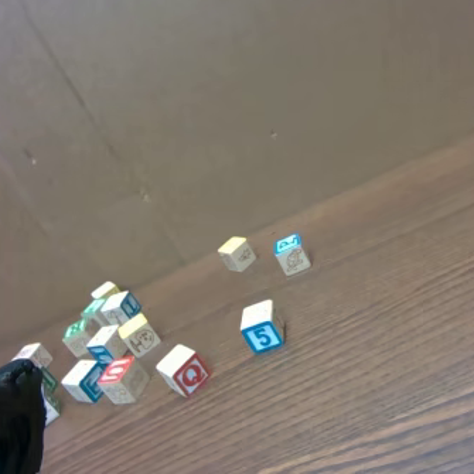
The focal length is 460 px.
Q1. Looking at this image, is the pale block at (137, 333) placed to the right or the left of the white cube at (292, 256)?
A1. left

Q2. Which direction on screen, down or up, brings the pale block at (137, 333) to the white cube at (292, 256)?
A2. up

